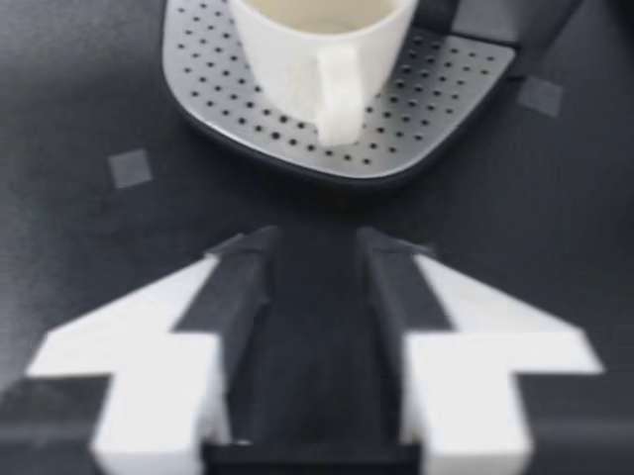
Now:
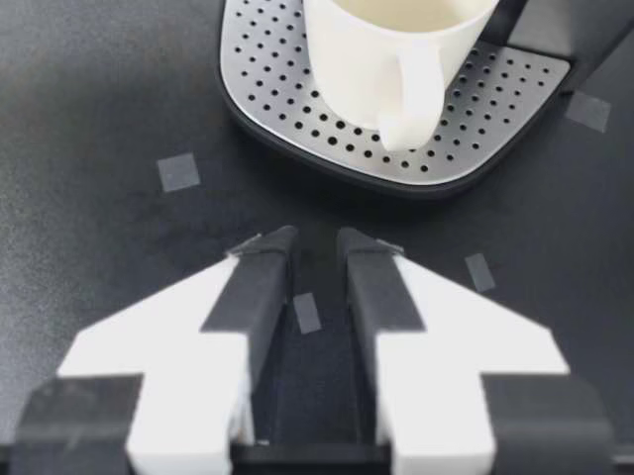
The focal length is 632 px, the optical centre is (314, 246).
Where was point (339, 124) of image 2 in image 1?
[282, 119]
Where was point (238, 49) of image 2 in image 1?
[180, 46]
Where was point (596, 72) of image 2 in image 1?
[548, 56]
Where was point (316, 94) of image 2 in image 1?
[258, 89]
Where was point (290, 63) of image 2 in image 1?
[231, 58]
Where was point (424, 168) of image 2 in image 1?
[367, 161]
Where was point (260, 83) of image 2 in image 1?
[203, 80]
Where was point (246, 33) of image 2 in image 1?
[187, 29]
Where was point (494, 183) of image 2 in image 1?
[443, 171]
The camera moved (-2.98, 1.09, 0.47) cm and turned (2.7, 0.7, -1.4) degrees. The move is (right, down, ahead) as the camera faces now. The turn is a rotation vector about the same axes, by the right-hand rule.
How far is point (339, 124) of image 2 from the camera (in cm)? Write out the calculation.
Match in image 1: (282, 119)
Lens distortion: small
With the camera's turn undone = (282, 119) rotated by (-2.7, -0.7, 1.4) degrees = (277, 149)
Shift in x = 277 − 339 = -62 px
Pixels from centre = 277 − 314 = -37 px
Depth = (focal length × move right − pixels from centre × move ahead) / shift = (632 × (-2.98) − (-37) × 0.47) / (-62) = (-1883.36 − (-17.39)) / (-62) = -1865.97 / (-62) = 30.1 cm
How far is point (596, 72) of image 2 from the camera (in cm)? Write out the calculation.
Match in image 1: (548, 56)
Lens distortion: small
With the camera's turn undone = (548, 56) rotated by (-2.7, -0.7, 1.4) degrees = (540, 94)
Shift in x = 540 − 596 = -56 px
Pixels from centre = 540 − 314 = 226 px
Depth = (focal length × move right − pixels from centre × move ahead) / shift = (632 × (-2.98) − 226 × 0.47) / (-56) = (-1883.36 − 106.22) / (-56) = -1989.58 / (-56) = 35.5 cm
